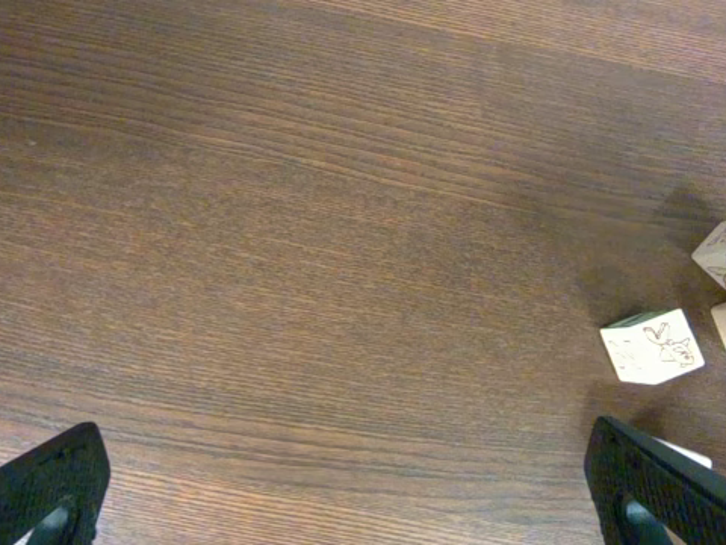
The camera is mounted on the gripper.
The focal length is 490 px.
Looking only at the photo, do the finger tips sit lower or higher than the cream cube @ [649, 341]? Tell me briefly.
The finger tips are lower in the photo.
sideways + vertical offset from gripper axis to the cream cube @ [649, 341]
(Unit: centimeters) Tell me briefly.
Go 15.0 cm right and 6.5 cm down.
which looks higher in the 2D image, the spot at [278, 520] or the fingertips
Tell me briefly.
In the 2D image, the fingertips appear higher than the spot at [278, 520].
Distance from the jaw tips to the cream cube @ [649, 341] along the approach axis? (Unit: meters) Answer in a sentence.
Counting only the direction the gripper points, the cream cube @ [649, 341] is ahead of the jaw tips by 0.134 m.
